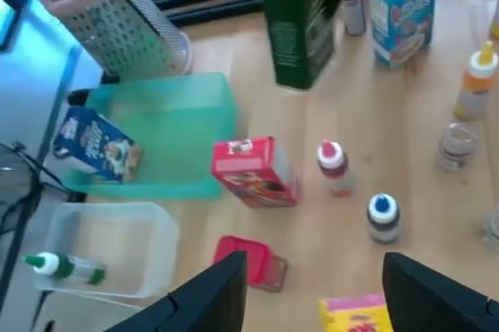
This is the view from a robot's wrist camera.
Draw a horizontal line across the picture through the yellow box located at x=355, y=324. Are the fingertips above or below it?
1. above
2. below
1. above
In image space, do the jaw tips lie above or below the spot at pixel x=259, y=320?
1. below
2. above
2. above
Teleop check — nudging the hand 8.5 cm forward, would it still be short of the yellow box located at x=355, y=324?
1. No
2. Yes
2. Yes
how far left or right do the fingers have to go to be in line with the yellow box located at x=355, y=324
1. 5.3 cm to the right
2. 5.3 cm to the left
1. 5.3 cm to the right
